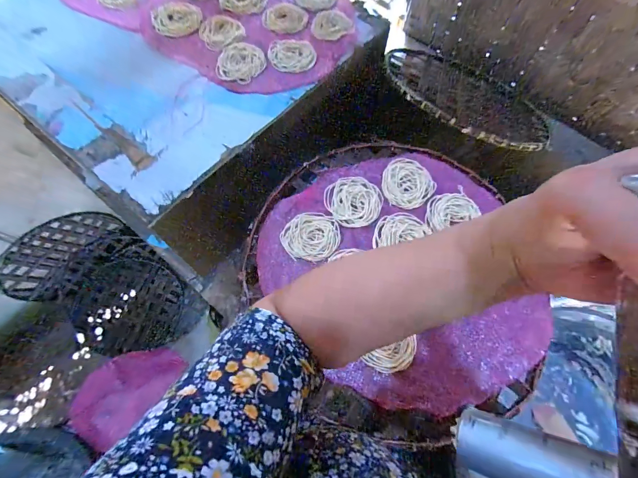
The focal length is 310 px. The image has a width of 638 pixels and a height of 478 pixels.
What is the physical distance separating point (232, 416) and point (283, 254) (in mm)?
232

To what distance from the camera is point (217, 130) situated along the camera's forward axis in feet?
1.42

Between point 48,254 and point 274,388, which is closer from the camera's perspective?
point 274,388

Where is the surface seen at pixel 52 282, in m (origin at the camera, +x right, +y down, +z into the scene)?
(-0.988, 0.159, 1.142)

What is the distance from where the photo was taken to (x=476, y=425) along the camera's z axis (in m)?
0.19

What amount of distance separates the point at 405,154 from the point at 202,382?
1.312 feet

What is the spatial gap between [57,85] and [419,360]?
612 millimetres

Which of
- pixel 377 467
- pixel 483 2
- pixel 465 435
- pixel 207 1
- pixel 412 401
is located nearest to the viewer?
pixel 465 435

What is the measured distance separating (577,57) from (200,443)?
79.1cm

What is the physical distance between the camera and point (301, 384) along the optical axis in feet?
0.67

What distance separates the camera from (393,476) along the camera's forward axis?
0.26 meters

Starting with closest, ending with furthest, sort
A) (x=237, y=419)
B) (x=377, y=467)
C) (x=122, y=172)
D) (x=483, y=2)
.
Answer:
(x=237, y=419), (x=377, y=467), (x=122, y=172), (x=483, y=2)

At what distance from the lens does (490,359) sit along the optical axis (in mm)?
352

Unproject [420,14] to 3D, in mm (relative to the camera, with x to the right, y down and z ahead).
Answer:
(232, -515, 705)

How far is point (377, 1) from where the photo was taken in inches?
30.98

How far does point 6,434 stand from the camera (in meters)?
0.94

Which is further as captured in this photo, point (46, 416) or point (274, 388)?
point (46, 416)

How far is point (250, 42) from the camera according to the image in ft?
1.63

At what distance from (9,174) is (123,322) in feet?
2.06

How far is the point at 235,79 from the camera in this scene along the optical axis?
466 millimetres

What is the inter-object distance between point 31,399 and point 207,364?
1.35 metres

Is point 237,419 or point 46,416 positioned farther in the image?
point 46,416

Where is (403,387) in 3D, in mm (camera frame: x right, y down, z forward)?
(92, 162, 336)
